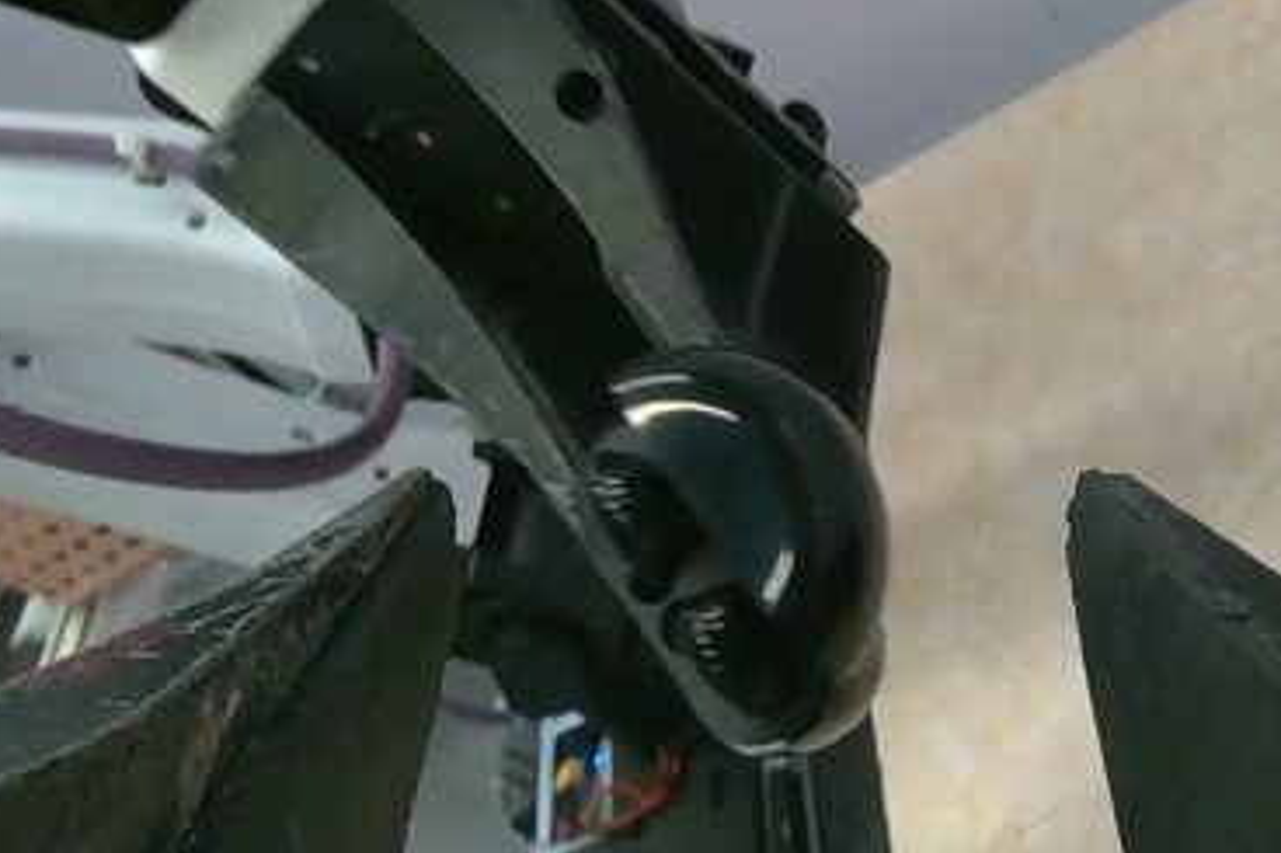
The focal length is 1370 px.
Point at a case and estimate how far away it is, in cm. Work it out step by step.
Position in the image: (743, 541)
Opposite edges: (676, 354), (837, 735)
Span in pixels = sqrt((837 - 676)^2 + (735 - 354)^2) = 414 px
True span: about 4.9 cm
Depth = focal length * true span / span in pixels = 1370 * 4.9 / 414 = 16.2 cm
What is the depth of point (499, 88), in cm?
21.0
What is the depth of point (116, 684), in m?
0.086
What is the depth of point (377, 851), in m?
0.117
